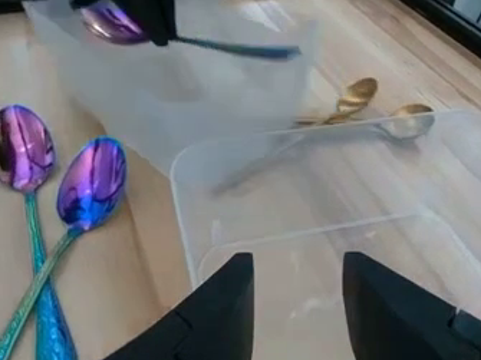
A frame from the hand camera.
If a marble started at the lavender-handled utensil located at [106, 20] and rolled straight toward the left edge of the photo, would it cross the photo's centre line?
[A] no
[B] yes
[A] no
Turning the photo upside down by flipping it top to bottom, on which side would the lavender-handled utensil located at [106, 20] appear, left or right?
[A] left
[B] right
[A] left
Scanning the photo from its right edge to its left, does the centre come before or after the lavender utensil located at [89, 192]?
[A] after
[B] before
[B] before
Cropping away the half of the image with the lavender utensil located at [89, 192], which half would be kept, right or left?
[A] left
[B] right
[B] right
